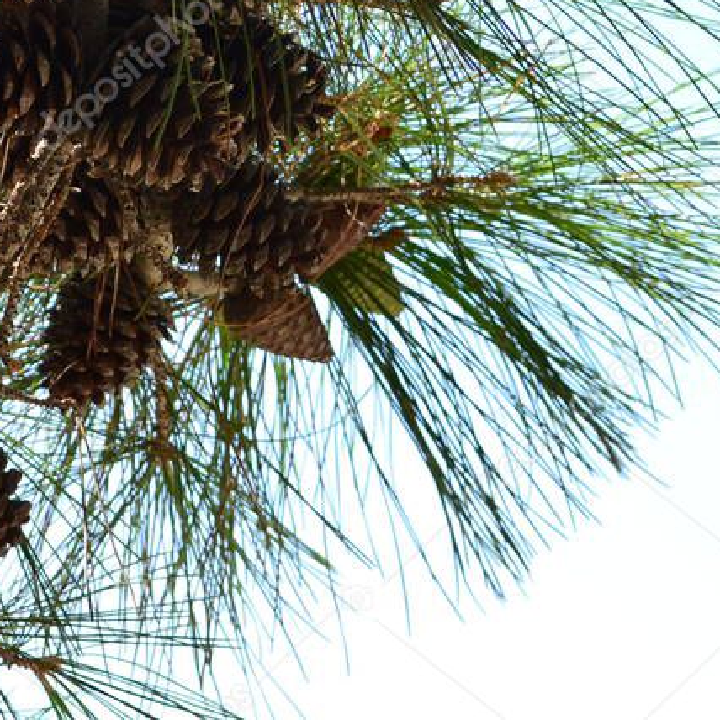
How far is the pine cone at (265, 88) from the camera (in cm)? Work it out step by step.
Opposite edges: (245, 14), (301, 134)
True size ≈ 5.3 cm
Size in pixels = sqrt((301 - 245)^2 + (134 - 14)^2) = 132 px
Focal length ≈ 5480 px
Depth = focal length * true size / size in pixels = 5480 * 5.3 / 132 = 220.0 cm
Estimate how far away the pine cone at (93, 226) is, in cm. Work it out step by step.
Opposite edges: (110, 178), (68, 271)
True size ≈ 4.1 cm
Size in pixels = sqrt((110 - 68)^2 + (271 - 178)^2) = 102 px
Depth = focal length * true size / size in pixels = 5480 * 4.1 / 102 = 220.3 cm
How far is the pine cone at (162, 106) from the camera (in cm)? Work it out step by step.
Opposite edges: (155, 22), (155, 188)
True size ≈ 6.5 cm
Size in pixels = 188 - 22 = 166 px
Depth = focal length * true size / size in pixels = 5480 * 6.5 / 166 = 214.6 cm
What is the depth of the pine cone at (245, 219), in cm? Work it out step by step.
Opposite edges: (168, 219), (321, 219)
True size ≈ 6.2 cm
Size in pixels = 321 - 168 = 153 px
Depth = focal length * true size / size in pixels = 5480 * 6.2 / 153 = 222.1 cm
